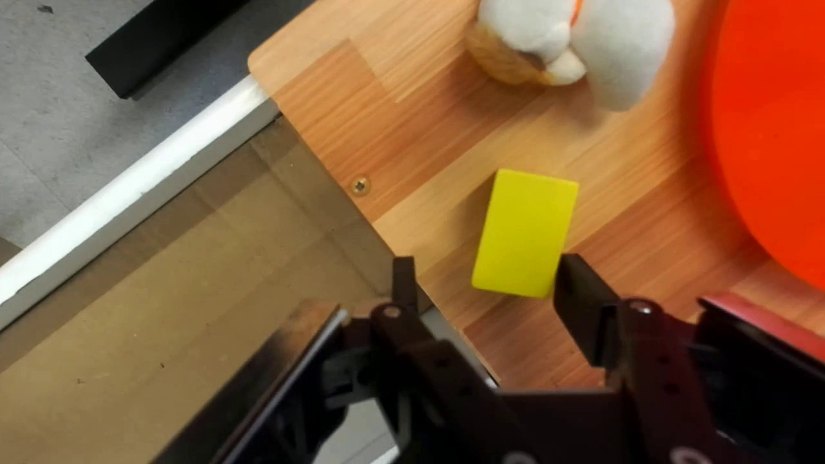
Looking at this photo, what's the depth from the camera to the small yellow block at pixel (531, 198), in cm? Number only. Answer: 16.1
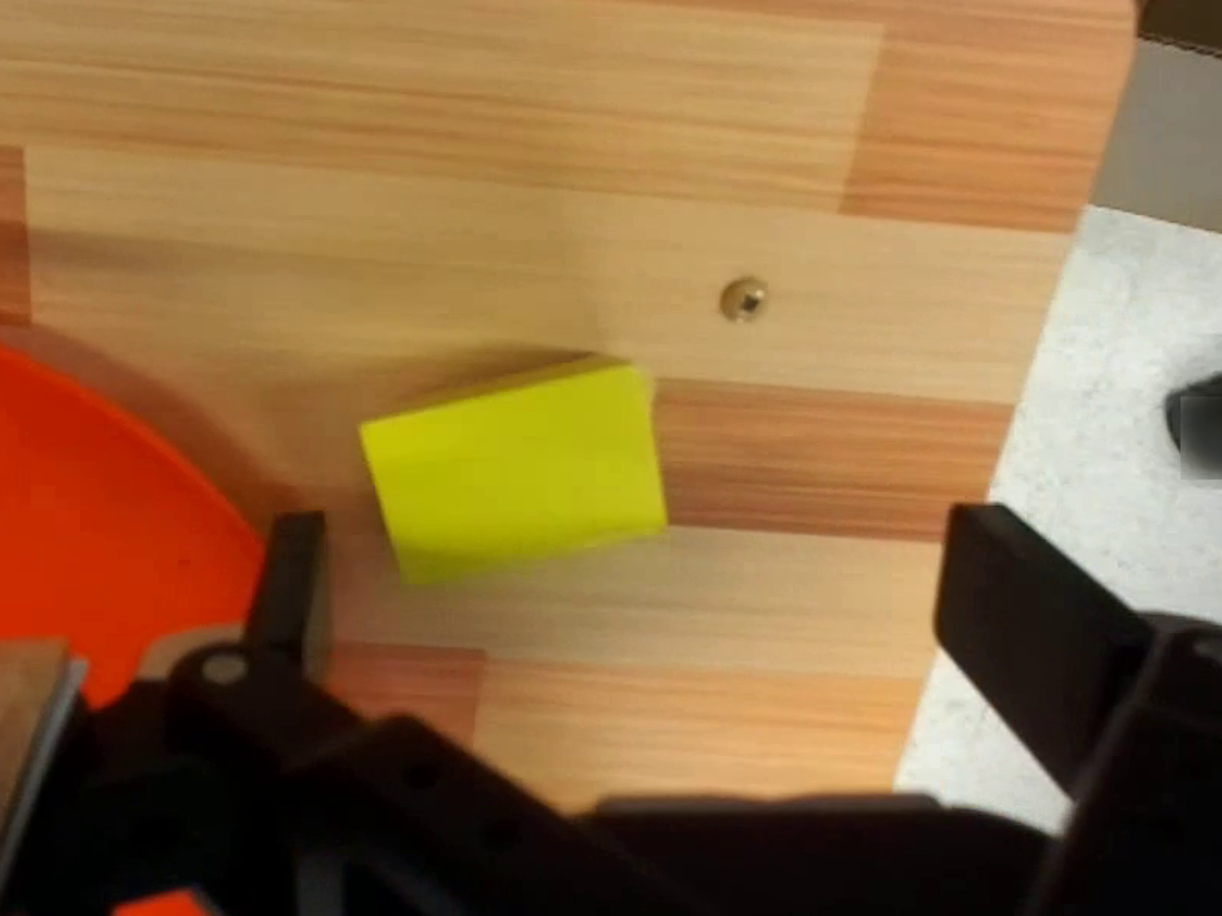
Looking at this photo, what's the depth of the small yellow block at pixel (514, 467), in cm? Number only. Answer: 18.3
